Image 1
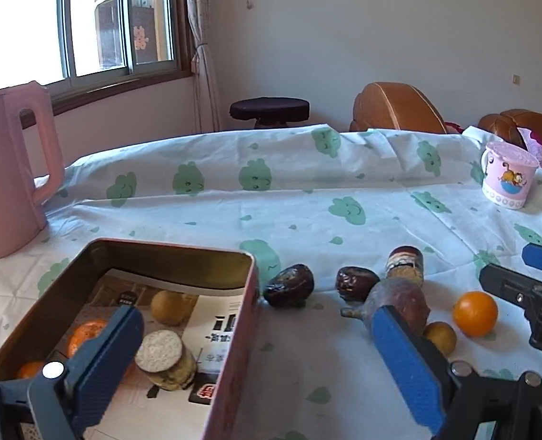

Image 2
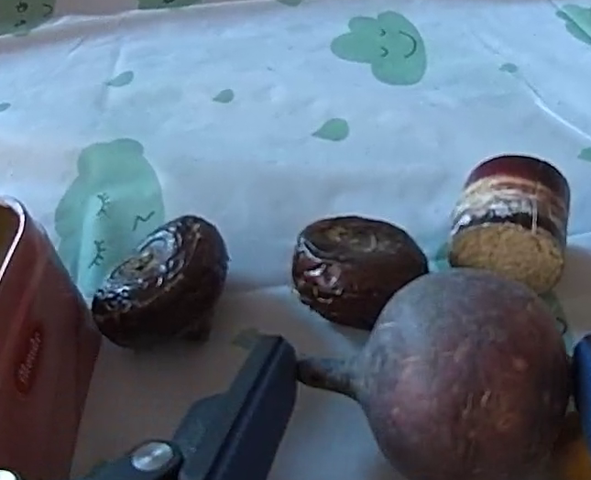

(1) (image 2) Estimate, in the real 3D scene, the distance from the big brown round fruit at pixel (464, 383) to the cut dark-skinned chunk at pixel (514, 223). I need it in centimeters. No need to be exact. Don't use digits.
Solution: Six centimetres.
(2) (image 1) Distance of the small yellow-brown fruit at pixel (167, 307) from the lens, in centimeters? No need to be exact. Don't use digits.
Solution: Nineteen centimetres.
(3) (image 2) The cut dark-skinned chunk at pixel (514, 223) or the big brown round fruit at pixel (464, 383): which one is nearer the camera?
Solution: The big brown round fruit.
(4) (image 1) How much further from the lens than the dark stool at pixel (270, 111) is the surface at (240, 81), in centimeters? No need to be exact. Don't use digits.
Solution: Forty centimetres.
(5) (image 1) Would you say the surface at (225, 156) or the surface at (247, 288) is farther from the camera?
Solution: The surface at (225, 156).
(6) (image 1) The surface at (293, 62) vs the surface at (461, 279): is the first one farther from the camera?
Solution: Yep.
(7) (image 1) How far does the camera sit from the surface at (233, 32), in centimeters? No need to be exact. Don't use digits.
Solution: Two hundred thirteen centimetres.
